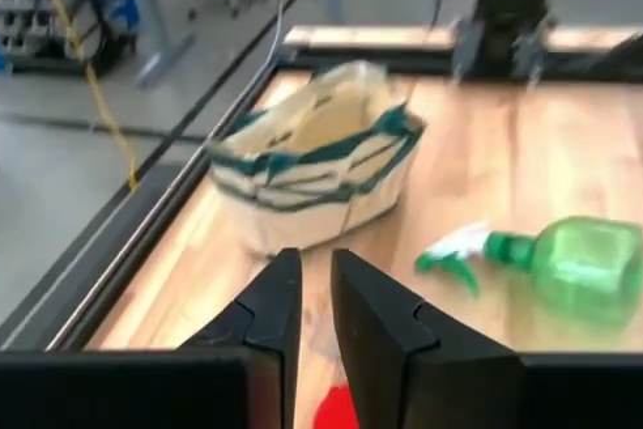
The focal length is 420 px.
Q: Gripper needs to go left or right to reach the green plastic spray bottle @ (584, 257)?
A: right
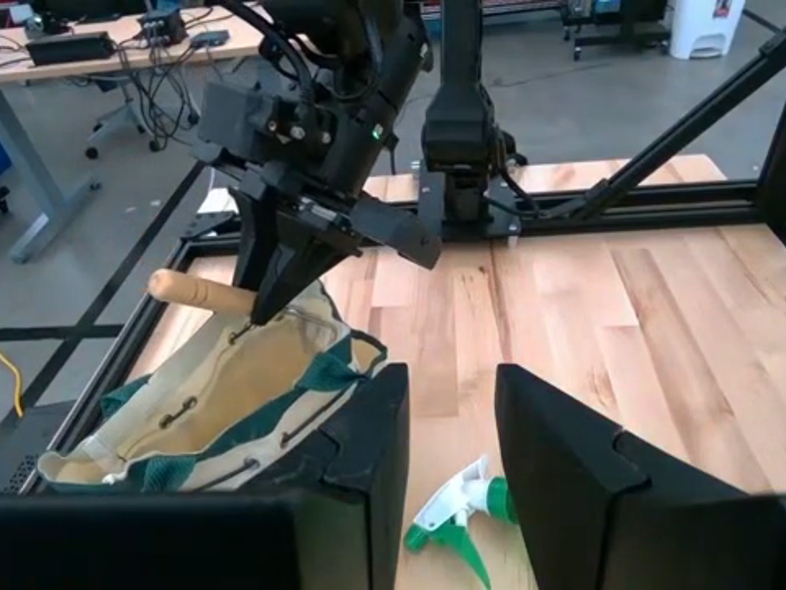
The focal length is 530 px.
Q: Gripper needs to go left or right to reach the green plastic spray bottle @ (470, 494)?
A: right
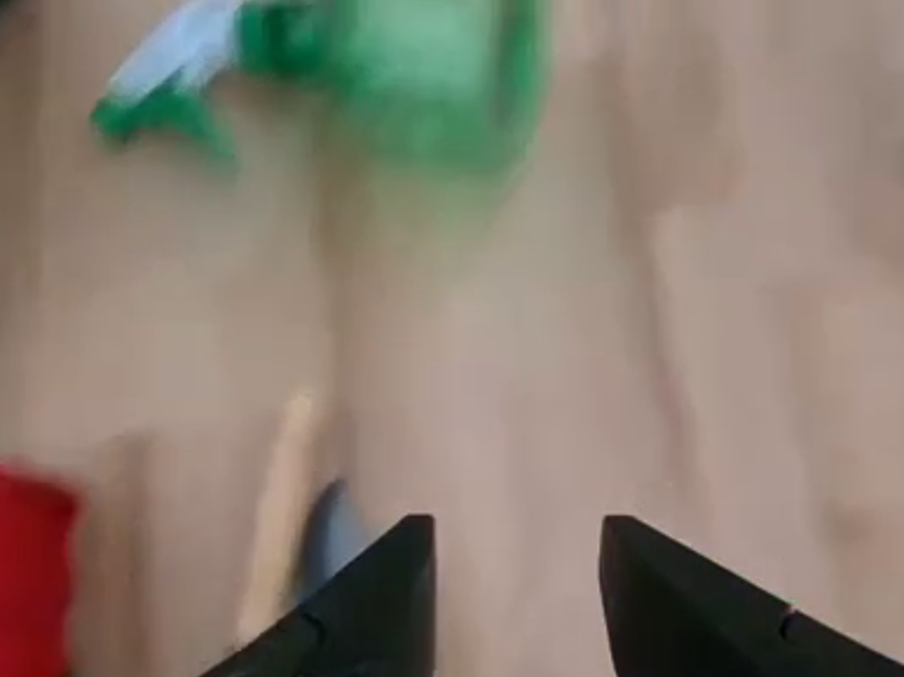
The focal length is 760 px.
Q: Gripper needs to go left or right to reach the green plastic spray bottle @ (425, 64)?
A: left
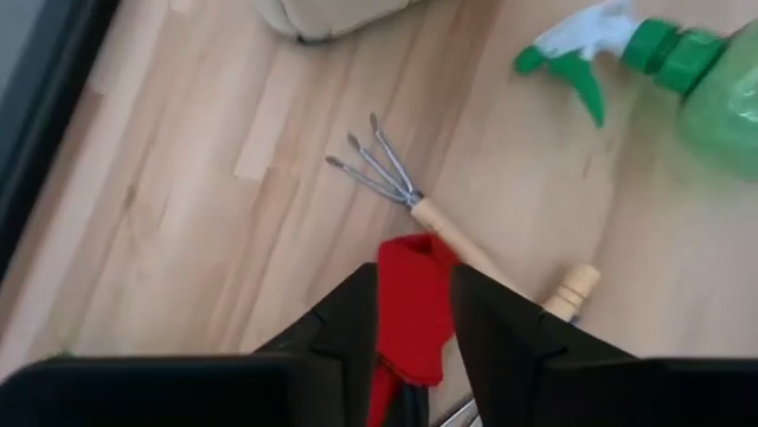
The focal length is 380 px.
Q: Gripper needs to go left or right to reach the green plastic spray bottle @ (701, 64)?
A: right
